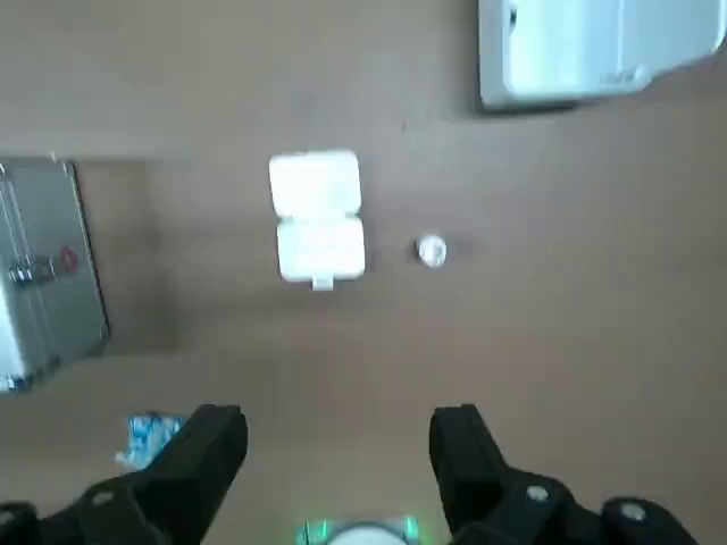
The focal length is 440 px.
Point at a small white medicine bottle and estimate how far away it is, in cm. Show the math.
Position in the image: (432, 252)
Endpoints: (430, 234), (430, 267)
Size in the image = 267 - 234 = 33 px
Physical size ~ 4.1 cm
Distance = focal length * physical size / size in the image = 440 * 4.1 / 33 = 54.7 cm
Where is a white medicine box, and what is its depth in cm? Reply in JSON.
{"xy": [318, 231], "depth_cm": 56.4}
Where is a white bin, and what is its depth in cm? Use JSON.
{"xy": [591, 50], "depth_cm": 50.7}
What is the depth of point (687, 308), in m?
0.602
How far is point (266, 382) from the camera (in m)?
0.630
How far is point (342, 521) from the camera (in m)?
0.689
